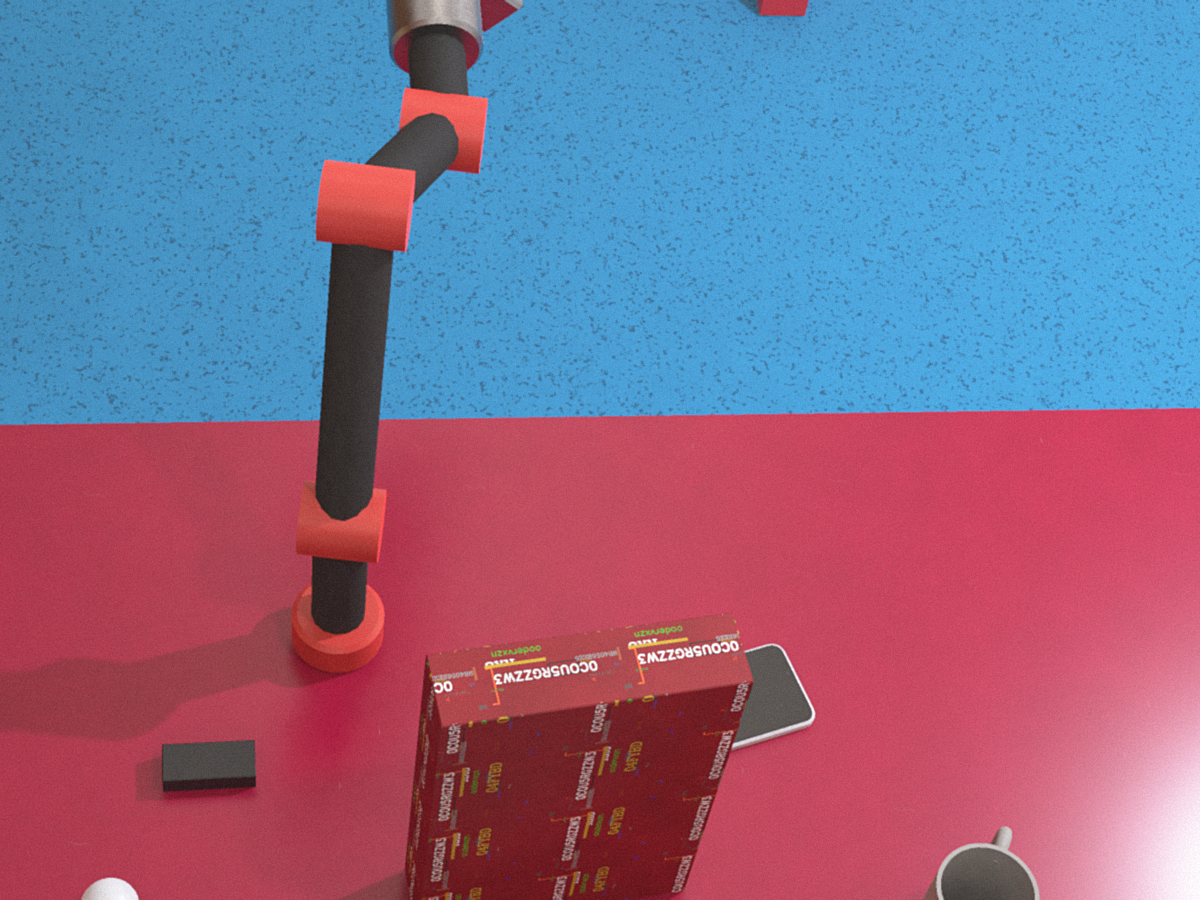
Question: Depth estimate for the block at [208, 765], please.
1. 0.34 m
2. 0.57 m
3. 0.96 m
4. 1.61 m
Answer: 4

Question: Could you tell me whether the block at [208, 765] would fit into a gap 0.083 m wide?
1. Yes
2. No
Answer: 1

Question: wondering how long the block at [208, 765] is
1. 0.09 m
2. 0.05 m
3. 0.03 m
4. 0.07 m
Answer: 4

